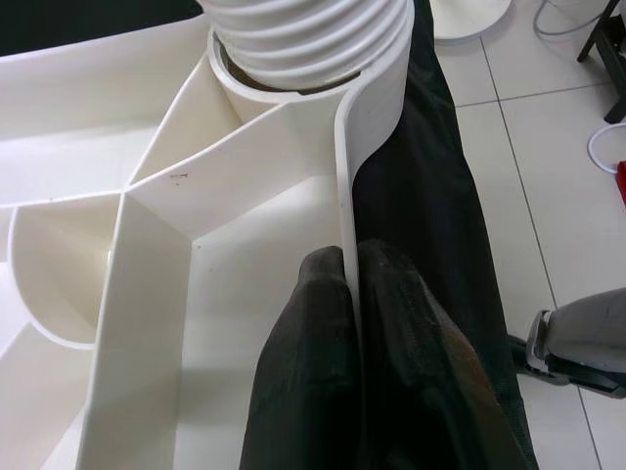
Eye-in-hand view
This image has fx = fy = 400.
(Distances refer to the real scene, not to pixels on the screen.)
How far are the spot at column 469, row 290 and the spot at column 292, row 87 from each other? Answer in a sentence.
A string stretched from the spot at column 469, row 290 to the spot at column 292, row 87 would measure 82mm.
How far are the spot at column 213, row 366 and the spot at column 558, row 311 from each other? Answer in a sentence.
A string stretched from the spot at column 213, row 366 to the spot at column 558, row 311 would measure 498mm.
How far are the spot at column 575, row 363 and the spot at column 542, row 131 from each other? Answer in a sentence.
A string stretched from the spot at column 575, row 363 to the spot at column 542, row 131 would measure 604mm.
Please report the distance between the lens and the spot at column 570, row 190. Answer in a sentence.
Measured from the camera, the spot at column 570, row 190 is 833mm away.
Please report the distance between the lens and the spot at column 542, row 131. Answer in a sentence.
The z-distance from the camera to the spot at column 542, row 131 is 877mm.
